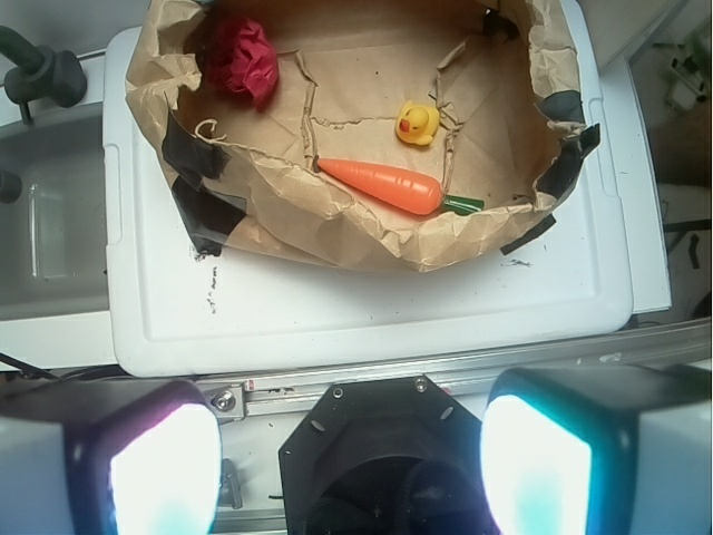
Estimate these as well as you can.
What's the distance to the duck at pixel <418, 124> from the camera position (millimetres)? Maybe 267mm.
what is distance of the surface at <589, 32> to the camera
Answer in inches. 11.2in from the camera.
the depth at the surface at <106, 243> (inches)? 11.8in, roughly.
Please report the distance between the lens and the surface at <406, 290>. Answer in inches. Maybe 11.1in.
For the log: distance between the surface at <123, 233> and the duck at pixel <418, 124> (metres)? Roughly 0.245m in a straight line.
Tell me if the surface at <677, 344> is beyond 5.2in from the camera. yes
